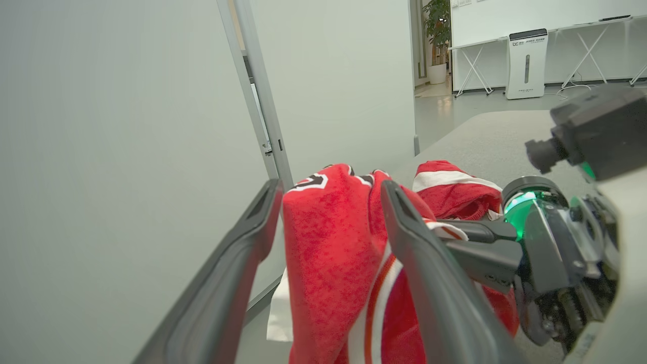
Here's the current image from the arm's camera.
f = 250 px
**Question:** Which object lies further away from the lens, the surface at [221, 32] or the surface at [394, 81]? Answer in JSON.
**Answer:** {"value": "surface at [394, 81]"}

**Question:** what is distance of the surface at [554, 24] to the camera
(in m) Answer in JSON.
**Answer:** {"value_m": 2.578}

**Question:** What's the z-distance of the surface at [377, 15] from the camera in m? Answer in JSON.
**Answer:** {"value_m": 1.027}

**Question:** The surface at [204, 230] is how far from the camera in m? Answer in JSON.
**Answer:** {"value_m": 0.609}

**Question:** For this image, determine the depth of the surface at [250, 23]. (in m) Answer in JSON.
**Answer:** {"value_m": 0.635}

